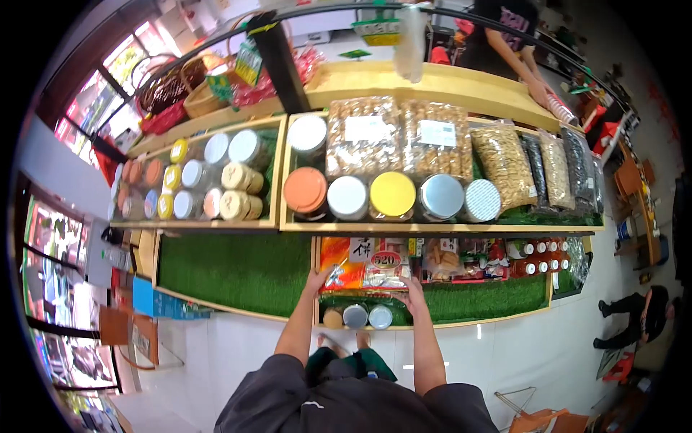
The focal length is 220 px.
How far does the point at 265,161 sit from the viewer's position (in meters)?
0.578

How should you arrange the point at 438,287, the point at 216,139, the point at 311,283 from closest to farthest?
the point at 216,139, the point at 311,283, the point at 438,287

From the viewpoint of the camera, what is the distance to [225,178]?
452 millimetres

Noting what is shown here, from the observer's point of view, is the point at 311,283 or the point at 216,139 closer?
the point at 216,139

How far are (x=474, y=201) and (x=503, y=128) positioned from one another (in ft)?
0.845

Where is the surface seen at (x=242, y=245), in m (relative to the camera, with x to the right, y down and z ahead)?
(-0.538, 0.090, 0.988)

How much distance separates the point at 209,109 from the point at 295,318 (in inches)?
32.28

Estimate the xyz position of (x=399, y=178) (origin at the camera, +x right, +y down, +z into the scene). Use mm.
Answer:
(93, -97, 436)

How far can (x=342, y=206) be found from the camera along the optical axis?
416mm

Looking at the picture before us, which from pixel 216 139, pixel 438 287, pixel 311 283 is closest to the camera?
pixel 216 139

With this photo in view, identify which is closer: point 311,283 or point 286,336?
point 286,336

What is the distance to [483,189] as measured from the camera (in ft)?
1.482

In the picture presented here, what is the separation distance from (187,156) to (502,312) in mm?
1398

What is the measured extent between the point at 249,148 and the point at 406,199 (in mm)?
409

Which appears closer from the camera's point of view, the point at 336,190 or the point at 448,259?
the point at 336,190

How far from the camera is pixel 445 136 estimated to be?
443 millimetres

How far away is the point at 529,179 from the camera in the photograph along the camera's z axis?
44.8 cm

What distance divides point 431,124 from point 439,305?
74.3cm

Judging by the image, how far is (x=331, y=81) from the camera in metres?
0.713

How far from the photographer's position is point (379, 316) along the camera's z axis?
76.9 centimetres

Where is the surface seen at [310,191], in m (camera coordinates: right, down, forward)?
(-0.089, -0.074, 0.454)

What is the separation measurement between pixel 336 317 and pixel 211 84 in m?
0.929

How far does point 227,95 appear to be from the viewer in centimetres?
54.2
